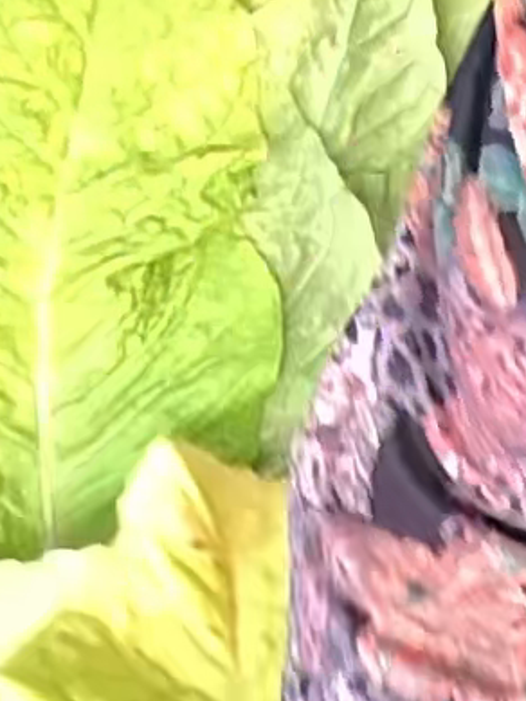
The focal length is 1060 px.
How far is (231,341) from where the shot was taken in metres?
0.665

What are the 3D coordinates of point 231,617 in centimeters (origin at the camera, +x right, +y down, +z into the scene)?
(-1.6, 13.3, 53.4)

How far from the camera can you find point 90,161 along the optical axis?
0.683m

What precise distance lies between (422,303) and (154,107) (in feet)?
1.549

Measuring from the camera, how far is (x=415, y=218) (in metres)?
0.253

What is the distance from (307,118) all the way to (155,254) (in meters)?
0.148

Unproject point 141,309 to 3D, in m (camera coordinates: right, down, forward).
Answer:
(-0.078, -0.027, 0.674)

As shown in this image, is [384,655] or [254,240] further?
[254,240]

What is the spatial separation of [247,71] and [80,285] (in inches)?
7.12

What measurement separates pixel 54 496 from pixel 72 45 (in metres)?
0.286

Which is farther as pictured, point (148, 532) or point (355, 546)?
point (148, 532)

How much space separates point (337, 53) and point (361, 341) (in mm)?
466

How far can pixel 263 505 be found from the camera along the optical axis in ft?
1.980

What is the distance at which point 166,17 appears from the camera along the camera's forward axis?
0.670 metres

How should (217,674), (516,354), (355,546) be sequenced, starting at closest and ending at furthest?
(516,354)
(355,546)
(217,674)

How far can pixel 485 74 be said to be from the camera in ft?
0.758

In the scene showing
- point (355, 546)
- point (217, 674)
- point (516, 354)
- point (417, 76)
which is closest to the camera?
point (516, 354)

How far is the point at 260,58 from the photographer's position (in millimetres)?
702

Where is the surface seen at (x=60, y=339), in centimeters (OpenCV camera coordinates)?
(-13.0, -0.7, 67.8)

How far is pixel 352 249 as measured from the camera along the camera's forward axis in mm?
700

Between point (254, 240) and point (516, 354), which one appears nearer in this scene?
point (516, 354)

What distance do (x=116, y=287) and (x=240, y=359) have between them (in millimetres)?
90

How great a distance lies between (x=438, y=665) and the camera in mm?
272
